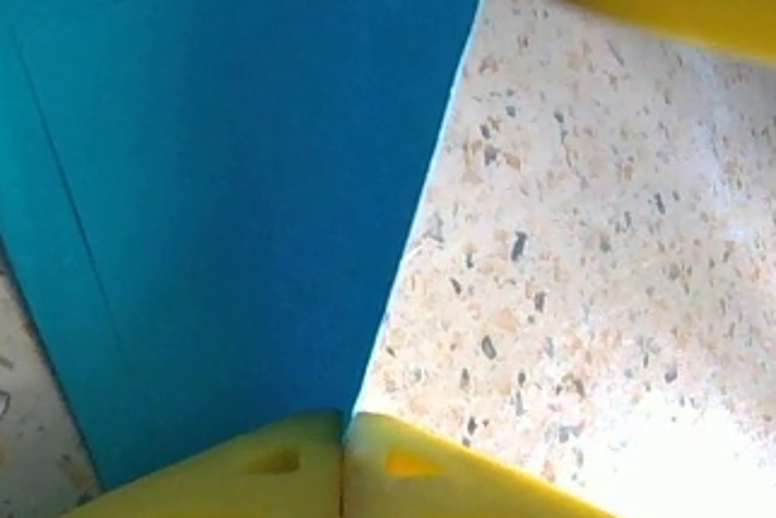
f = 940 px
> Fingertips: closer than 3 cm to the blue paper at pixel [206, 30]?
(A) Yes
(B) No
B
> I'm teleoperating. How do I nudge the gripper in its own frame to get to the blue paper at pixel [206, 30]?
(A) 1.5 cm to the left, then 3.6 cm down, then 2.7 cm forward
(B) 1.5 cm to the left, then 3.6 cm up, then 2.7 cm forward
B
